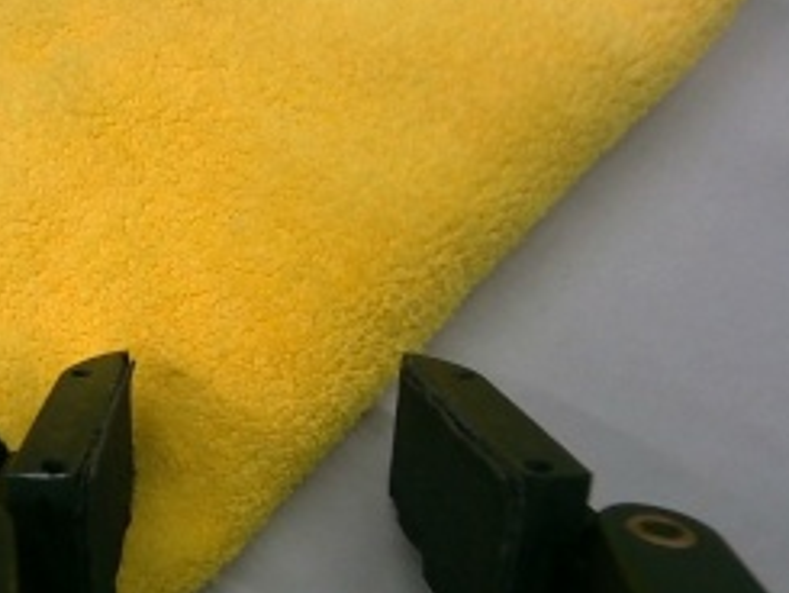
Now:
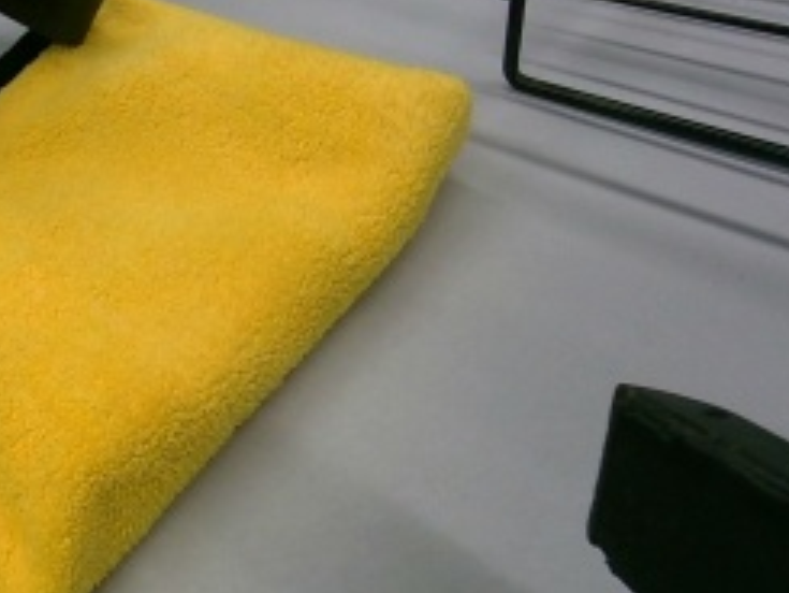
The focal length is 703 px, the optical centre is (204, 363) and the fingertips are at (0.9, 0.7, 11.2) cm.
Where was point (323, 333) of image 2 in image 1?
[586, 170]
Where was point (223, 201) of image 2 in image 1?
out of view
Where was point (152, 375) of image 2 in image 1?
[359, 221]
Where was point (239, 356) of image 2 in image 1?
[481, 194]
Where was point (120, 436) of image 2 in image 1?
[317, 306]
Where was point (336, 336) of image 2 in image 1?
[598, 175]
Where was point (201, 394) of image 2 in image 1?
[427, 245]
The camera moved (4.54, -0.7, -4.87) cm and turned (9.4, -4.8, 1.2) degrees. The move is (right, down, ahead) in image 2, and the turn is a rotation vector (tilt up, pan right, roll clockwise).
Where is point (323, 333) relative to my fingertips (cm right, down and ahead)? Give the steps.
Same point in image 1: (586, 170)
Lens distortion: small
Without the rotation = (586, 170) rotated by (-9.4, 4.8, -1.2) degrees = (649, 275)
Disparity in x = 649 − 323 = 326 px
Pixels from centre = 649 − 204 = 445 px
Depth = (focal length × move right − pixels from centre × move ahead) ÷ disparity = (703 × 4.54 − 445 × (-4.87)) ÷ 326 = (3191.62 − (-2167.15)) ÷ 326 = 5358.77 ÷ 326 = 16.4 cm
Right of the camera = (x − centre x) × depth ÷ focal length = (323 − 204) × 16.4 ÷ 703 = 2.8 cm
Down from the camera = (y − centre y) × depth ÷ focal length = (333 − 363) × 16.4 ÷ 703 = -0.7 cm
From the fingertips = (right, down, depth) − fingertips = (2.8, -0.7, 16.4) − (0.9, 0.7, 11.2) = (1.9, -1.4, 5.2) cm
Between the fingers? no
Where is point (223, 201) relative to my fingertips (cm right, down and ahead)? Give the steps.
Same point in image 1: out of view, so can't triangulate
Depth by eye ≈ 18.1 cm
Right of the camera = (x − centre x) × depth ÷ focal length = (223 − 204) × 18.1 ÷ 703 = 0.5 cm
Down from the camera = (y − centre y) × depth ÷ focal length = (201 − 363) × 18.1 ÷ 703 = -4.2 cm
From the fingertips = (right, down, depth) − fingertips = (0.5, -4.2, 18.1) − (0.9, 0.7, 11.2) = (-0.4, -4.9, 6.9) cm
Between the fingers? no
